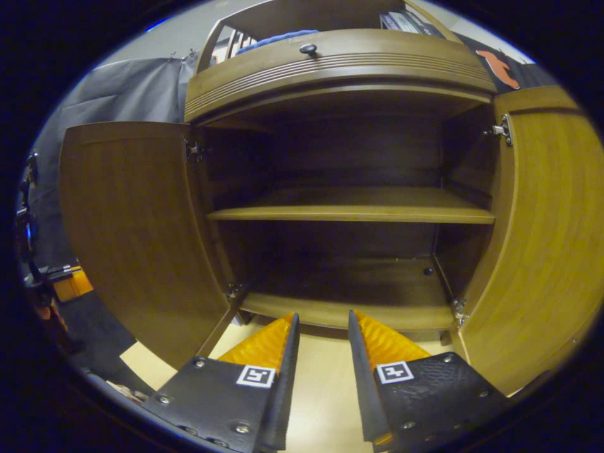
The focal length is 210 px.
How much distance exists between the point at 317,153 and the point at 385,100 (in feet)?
0.99

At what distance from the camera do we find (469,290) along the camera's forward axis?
26.7cm

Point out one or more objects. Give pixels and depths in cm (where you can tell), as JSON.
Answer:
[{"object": "small knob", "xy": [308, 48]}, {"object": "shoe cabinet", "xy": [350, 207], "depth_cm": 31.2}, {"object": "pale wooden tabletop", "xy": [318, 377], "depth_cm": 33.3}]

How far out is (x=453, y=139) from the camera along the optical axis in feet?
1.09

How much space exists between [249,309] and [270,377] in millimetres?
454

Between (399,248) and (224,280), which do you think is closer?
(224,280)

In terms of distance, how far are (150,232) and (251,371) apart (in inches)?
11.92

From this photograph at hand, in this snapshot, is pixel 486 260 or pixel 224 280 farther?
pixel 224 280

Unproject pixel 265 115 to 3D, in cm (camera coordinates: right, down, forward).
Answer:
(-8.4, -27.2, 37.2)

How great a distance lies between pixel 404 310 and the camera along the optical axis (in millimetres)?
397

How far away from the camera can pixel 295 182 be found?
0.61 m

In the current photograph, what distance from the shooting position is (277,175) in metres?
0.62

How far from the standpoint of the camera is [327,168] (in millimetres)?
560

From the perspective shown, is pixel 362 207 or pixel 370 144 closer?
pixel 362 207

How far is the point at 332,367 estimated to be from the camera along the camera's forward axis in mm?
358

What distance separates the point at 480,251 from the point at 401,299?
25.8 centimetres

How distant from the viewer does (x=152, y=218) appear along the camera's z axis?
264mm

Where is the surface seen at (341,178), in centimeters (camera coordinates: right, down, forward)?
(11.1, -15.5, 55.8)
